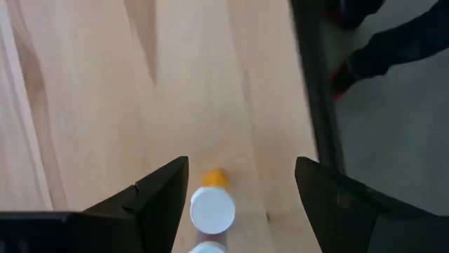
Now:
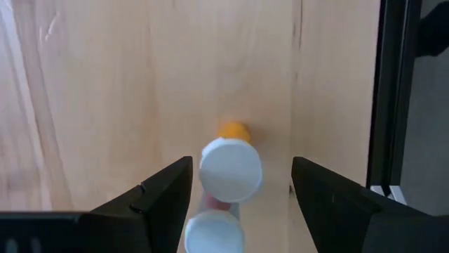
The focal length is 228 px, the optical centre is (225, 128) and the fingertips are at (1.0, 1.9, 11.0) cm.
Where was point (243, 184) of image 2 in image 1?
[223, 220]
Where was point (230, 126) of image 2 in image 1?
[211, 173]
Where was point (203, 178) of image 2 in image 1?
[195, 220]
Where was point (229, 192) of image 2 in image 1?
[214, 226]
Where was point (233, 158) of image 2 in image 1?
[213, 202]
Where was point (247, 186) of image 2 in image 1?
[226, 221]
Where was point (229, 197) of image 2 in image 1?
[214, 230]
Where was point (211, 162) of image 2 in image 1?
[197, 207]
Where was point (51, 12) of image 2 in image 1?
[61, 107]
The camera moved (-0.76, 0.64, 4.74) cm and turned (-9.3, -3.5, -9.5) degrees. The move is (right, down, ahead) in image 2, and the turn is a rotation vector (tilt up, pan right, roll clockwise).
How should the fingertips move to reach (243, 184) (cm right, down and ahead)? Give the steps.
Match in image 1: (223, 220)
Lens distortion: small
Without the rotation = (223, 220) rotated by (9.3, 3.5, 9.5) degrees = (225, 179)
Parallax in x = 225 - 243 = -18 px
Pixels from centre = 225 - 225 = 0 px
Depth = (focal length * move right - pixels from centre * move ahead) / parallax = (228 * (-0.76) - 0 * 4.74) / (-18) = (-173.28 - 0) / (-18) = -173.28 / (-18) = 9.6 cm
Right of the camera = (x - centre x) * depth / focal length = (243 - 225) * 9.6 / 228 = 0.8 cm
Down from the camera = (y - centre y) * depth / focal length = (184 - 128) * 9.6 / 228 = 2.4 cm
From the fingertips = (right, down, depth) - fingertips = (0.8, 2.4, 9.6) - (1.0, 1.9, 11.0) = (-0.2, 0.5, -1.4) cm
Between the fingers? yes
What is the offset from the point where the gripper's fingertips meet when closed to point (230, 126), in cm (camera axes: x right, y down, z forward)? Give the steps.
Match in image 1: (211, 173)
Lens distortion: small
Without the rotation = (211, 173) rotated by (9.3, 3.5, 9.5) degrees = (221, 134)
Parallax in x = 221 - 230 = -9 px, too small to triangulate
Estimated depth ~ 15.2 cm
Right of the camera = (x - centre x) * depth / focal length = (230 - 225) * 15.2 / 228 = 0.3 cm
Down from the camera = (y - centre y) * depth / focal length = (126 - 128) * 15.2 / 228 = -0.1 cm
From the fingertips = (right, down, depth) - fingertips = (0.3, -0.1, 15.2) - (1.0, 1.9, 11.0) = (-0.7, -2.0, 4.2) cm
Between the fingers? no
